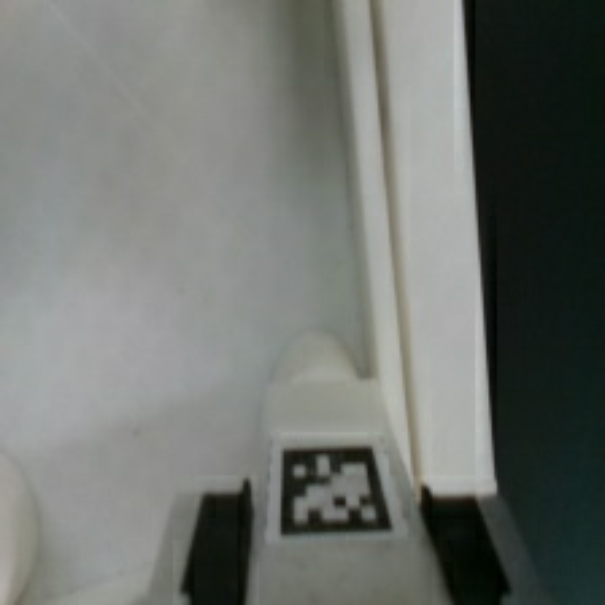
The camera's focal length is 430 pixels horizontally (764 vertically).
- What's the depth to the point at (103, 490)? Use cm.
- 14.9 cm
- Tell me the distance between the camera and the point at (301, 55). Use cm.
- 13.5 cm
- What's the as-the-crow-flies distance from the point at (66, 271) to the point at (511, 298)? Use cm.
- 14.9 cm
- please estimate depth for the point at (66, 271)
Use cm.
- 14.1 cm
